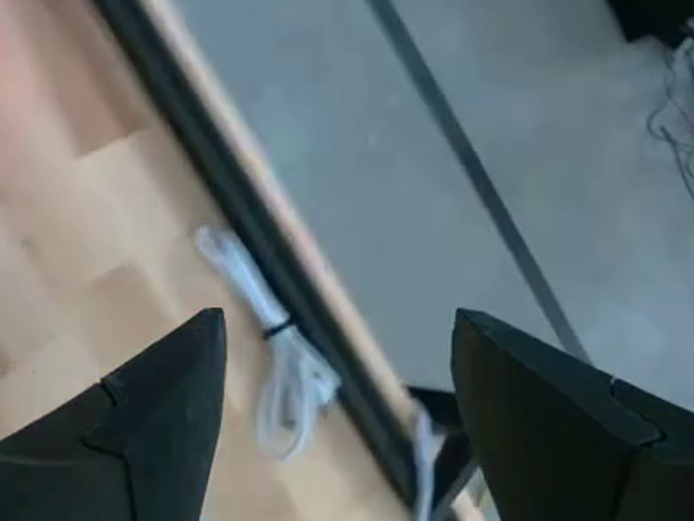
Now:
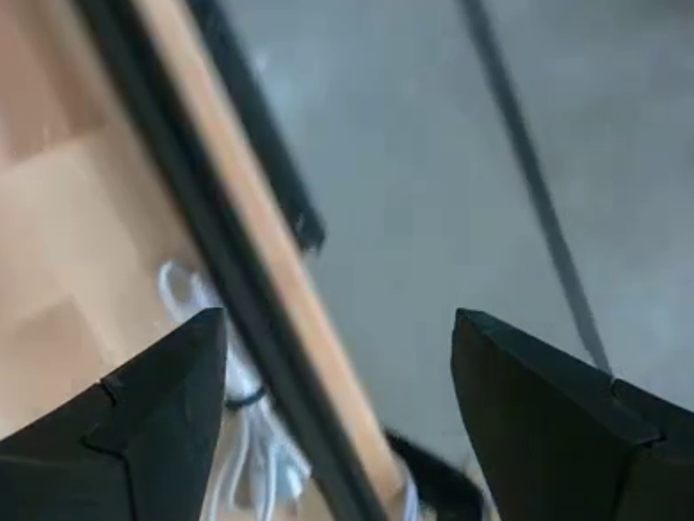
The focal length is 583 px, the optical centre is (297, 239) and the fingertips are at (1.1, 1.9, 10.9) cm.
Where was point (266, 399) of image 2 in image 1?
[292, 327]
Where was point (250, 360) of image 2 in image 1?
[275, 299]
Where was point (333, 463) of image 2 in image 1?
[355, 385]
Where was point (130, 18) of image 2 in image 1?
[158, 46]
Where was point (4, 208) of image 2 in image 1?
[77, 190]
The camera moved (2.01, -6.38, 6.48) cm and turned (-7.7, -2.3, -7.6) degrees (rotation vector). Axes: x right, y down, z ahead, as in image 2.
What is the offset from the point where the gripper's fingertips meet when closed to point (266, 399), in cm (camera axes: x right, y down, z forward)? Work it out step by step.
Same point in image 1: (292, 327)
Lens distortion: small
Without the rotation = (292, 327) rotated by (7.7, 2.3, 7.6) degrees = (309, 248)
Disparity in y = 248 - 399 = -151 px
Pixels from centre = 248 - 239 = 9 px
Depth = (focal length * move down - pixels from centre * move ahead) / disparity = (583 * (-6.38) - 9 * 6.48) / (-151) = (-3719.54 - 58.32) / (-151) = -3777.86 / (-151) = 25.0 cm
Right of the camera = (x - centre x) * depth / focal length = (266 - 297) * 25.0 / 583 = -1.3 cm
Down from the camera = (y - centre y) * depth / focal length = (399 - 239) * 25.0 / 583 = 6.9 cm
Offset = (right, down, depth) - fingertips = (-1.3, 6.9, 25.0) - (1.1, 1.9, 10.9) = (-2.4, 5.0, 14.1) cm
Between the fingers? no
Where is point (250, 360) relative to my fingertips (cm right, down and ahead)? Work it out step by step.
Same point in image 1: (275, 299)
Lens distortion: small
Without the rotation = (275, 299) rotated by (7.7, 2.3, 7.6) degrees = (296, 219)
Disparity in y = 219 - 360 = -141 px
Pixels from centre = 219 - 239 = -20 px
Depth = (focal length * move down - pixels from centre * move ahead) / disparity = (583 * (-6.38) - (-20) * 6.48) / (-141) = (-3719.54 - (-129.6)) / (-141) = -3589.94 / (-141) = 25.5 cm
Right of the camera = (x - centre x) * depth / focal length = (250 - 297) * 25.5 / 583 = -2.1 cm
Down from the camera = (y - centre y) * depth / focal length = (360 - 239) * 25.5 / 583 = 5.3 cm
Offset = (right, down, depth) - fingertips = (-2.1, 5.3, 25.5) - (1.1, 1.9, 10.9) = (-3.2, 3.4, 14.6) cm
Between the fingers? no
